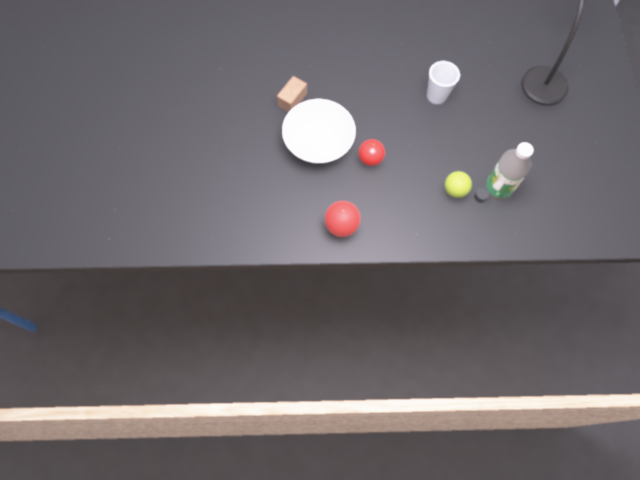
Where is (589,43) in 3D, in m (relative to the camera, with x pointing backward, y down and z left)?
(-1.492, -0.516, -0.708)

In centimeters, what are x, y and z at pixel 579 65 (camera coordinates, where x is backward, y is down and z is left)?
(-146.6, -45.0, -67.0)

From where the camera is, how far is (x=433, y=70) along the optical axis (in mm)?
1364

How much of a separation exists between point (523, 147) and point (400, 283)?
97.9 centimetres

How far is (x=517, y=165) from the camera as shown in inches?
46.85

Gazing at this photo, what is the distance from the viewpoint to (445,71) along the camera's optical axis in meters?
1.38

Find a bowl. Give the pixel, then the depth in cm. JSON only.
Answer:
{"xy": [318, 131], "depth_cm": 137.8}

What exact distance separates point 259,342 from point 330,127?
0.91 m

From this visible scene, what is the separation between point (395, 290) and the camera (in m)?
2.06

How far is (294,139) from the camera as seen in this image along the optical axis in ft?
4.45

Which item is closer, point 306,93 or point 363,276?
point 306,93

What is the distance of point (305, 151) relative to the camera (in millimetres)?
1356

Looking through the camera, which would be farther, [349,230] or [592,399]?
[349,230]

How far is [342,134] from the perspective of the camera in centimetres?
136.3

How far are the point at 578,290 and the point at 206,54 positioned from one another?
1531mm

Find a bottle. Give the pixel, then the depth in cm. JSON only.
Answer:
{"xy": [509, 172], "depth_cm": 120.6}

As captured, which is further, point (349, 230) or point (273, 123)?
point (273, 123)

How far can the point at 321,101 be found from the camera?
1354 millimetres

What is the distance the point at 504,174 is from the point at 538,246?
19.4cm
